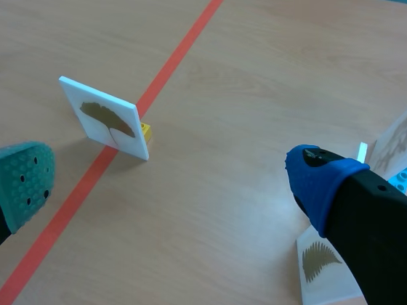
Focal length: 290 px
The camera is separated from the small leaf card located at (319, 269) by 23.6 cm.
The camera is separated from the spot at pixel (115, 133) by 33.0 cm.
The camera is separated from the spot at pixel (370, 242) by 7.6 cm.
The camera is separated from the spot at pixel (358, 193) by 8.0 cm.
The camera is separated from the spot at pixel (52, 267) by 29.4 cm.
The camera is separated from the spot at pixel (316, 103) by 39.4 cm.
